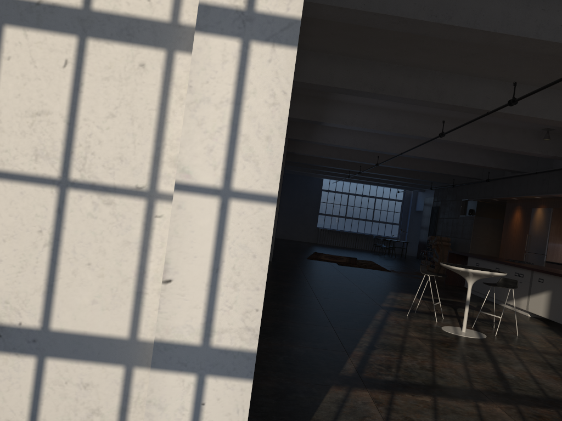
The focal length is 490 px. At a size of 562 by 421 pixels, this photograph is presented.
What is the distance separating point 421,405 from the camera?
384 centimetres

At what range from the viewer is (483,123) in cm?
1087

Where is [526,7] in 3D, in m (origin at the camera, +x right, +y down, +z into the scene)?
(2.28, -2.17, 4.94)

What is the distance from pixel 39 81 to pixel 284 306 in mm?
5565

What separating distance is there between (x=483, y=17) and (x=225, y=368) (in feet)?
14.9

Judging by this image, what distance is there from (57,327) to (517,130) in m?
11.0

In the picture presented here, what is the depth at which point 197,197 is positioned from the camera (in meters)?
1.90

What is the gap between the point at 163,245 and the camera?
6.66ft

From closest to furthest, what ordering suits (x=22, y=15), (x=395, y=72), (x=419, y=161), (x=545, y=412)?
(x=22, y=15) → (x=545, y=412) → (x=395, y=72) → (x=419, y=161)

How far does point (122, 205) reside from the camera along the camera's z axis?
6.61 ft

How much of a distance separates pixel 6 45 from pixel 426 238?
76.5 feet

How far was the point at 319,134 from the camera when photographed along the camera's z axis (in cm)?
1353

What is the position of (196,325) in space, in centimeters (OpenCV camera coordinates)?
(-41, 41, 191)

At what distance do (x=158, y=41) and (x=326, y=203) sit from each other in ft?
81.8

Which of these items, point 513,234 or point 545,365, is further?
point 513,234

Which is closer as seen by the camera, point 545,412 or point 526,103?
point 545,412

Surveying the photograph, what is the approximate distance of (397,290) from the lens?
10873 mm

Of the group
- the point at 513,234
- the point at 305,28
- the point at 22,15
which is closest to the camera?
the point at 22,15

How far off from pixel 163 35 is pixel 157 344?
49.5 inches

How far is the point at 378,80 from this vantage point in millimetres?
7759

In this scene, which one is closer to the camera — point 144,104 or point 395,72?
point 144,104

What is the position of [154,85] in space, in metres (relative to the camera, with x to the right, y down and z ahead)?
(-0.61, -0.56, 2.01)

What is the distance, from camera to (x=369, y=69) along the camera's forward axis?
25.4 ft
